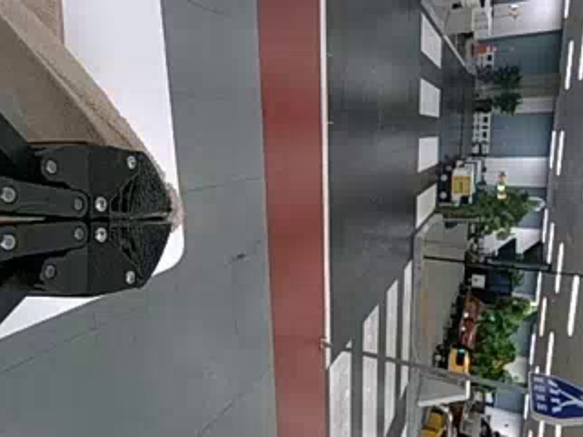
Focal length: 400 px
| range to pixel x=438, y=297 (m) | 8.8 |
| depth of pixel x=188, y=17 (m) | 1.7 |
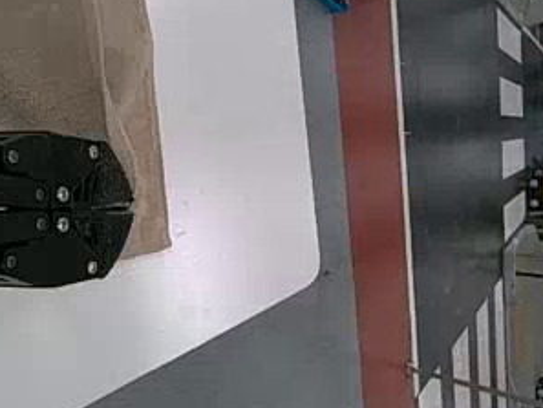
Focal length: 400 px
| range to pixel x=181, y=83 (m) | 0.5 |
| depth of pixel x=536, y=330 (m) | 7.9 |
